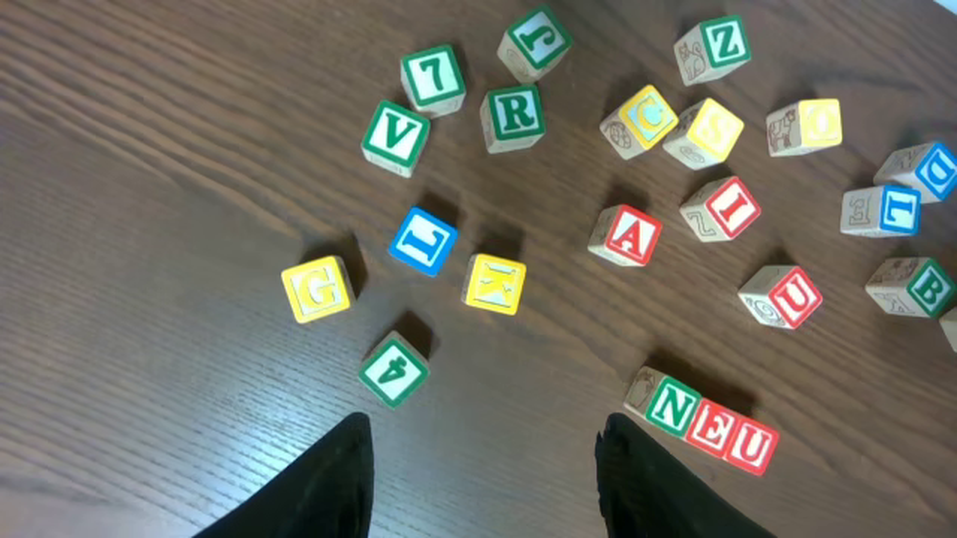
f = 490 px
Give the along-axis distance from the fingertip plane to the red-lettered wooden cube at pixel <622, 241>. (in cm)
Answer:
19.7 cm
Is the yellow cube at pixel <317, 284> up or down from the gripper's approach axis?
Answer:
down
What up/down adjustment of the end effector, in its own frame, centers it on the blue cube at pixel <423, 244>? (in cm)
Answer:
3.5 cm down
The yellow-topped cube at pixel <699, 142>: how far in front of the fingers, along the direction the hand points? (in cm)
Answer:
23.0 cm
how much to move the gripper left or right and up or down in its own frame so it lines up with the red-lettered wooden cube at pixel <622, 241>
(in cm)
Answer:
8.4 cm right, 4.0 cm down
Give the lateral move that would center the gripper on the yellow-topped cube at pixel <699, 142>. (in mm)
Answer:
133 mm right
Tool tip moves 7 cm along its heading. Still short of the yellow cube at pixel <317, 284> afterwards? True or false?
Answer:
true
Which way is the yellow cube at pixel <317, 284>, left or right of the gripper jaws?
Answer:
left
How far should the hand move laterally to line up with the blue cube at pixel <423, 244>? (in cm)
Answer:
3.2 cm left
